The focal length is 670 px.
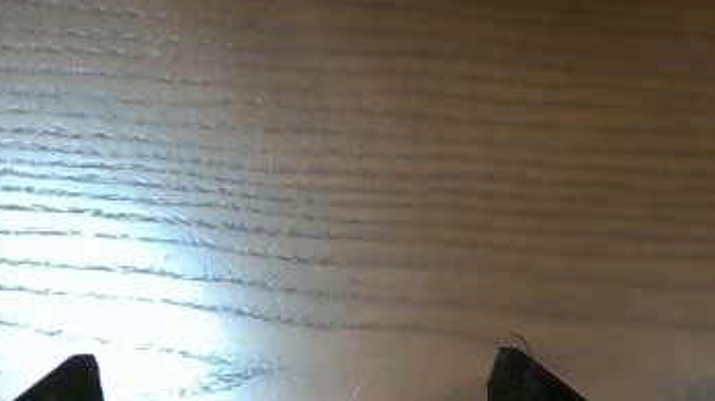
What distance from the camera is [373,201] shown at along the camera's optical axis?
0.183m

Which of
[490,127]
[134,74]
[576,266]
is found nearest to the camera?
[134,74]

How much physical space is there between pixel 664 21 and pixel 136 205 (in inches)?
5.85

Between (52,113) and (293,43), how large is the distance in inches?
2.47

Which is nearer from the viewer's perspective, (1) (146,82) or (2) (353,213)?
(1) (146,82)

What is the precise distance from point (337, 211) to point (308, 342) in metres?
0.041

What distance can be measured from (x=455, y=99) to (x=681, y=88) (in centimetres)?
6.4

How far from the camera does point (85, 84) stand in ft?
0.515

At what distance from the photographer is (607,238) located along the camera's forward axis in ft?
0.664

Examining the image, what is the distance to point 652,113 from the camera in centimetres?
19.1

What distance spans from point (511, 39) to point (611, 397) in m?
0.122

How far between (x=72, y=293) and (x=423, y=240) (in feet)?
0.320

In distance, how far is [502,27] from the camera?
0.174 metres

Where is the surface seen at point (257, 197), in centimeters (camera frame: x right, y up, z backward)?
(-2.7, 0.1, -17.6)

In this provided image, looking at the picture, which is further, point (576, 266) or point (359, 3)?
point (576, 266)

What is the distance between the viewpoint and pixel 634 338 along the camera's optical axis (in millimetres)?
217

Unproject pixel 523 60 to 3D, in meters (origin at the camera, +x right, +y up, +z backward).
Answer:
(0.043, 0.037, -0.178)

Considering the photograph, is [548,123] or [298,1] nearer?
[298,1]

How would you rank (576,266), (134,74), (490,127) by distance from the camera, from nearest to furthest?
(134,74)
(490,127)
(576,266)

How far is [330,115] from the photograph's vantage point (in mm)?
173

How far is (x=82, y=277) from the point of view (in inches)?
6.84

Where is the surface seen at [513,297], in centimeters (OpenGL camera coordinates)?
(4.5, -2.8, -20.3)

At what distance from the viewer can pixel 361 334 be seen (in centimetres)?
19.7
